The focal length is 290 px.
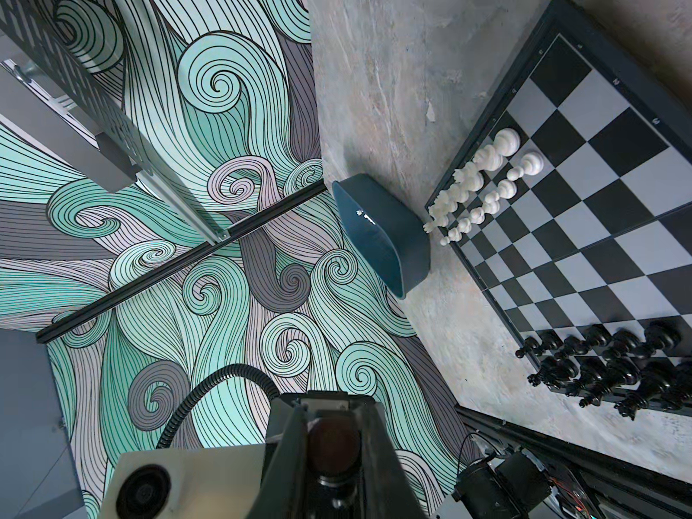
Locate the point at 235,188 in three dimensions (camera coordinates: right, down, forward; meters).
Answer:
(-0.302, -0.182, 0.786)

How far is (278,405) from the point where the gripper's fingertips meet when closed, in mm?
69

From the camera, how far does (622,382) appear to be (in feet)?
0.775

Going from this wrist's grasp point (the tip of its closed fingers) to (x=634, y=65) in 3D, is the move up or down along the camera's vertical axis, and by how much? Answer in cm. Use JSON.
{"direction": "up", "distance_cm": 14.0}

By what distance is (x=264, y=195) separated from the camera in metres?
0.884

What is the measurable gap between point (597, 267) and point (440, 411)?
2.297 ft

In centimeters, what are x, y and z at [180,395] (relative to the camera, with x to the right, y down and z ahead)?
(-46.3, 35.5, 80.1)

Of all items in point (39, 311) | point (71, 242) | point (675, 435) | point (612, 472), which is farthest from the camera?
point (39, 311)

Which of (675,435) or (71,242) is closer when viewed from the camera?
(675,435)

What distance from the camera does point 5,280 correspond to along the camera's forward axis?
0.611 meters

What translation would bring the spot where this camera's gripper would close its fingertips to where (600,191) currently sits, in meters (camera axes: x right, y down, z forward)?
(0.168, -0.090, 0.099)

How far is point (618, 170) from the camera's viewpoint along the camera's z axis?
0.179m

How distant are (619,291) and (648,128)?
110mm

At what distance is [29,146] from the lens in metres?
0.439

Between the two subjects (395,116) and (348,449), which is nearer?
(348,449)

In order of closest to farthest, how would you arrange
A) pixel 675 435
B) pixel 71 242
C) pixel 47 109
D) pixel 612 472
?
pixel 675 435, pixel 47 109, pixel 612 472, pixel 71 242

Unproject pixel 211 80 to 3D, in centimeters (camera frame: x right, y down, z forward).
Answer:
(-24.5, -30.5, 51.8)

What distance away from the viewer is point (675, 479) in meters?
0.285

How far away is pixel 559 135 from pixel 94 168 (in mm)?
487

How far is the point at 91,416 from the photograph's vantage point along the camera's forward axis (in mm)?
781

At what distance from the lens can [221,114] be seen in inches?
22.98

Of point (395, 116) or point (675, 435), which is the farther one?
point (395, 116)

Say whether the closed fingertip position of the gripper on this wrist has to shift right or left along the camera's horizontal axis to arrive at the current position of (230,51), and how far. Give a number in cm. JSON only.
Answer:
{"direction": "left", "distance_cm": 19.6}

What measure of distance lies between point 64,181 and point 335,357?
2.339 ft

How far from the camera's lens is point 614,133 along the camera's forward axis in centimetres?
17.2

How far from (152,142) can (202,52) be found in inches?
7.61

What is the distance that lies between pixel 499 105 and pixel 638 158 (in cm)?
9.6
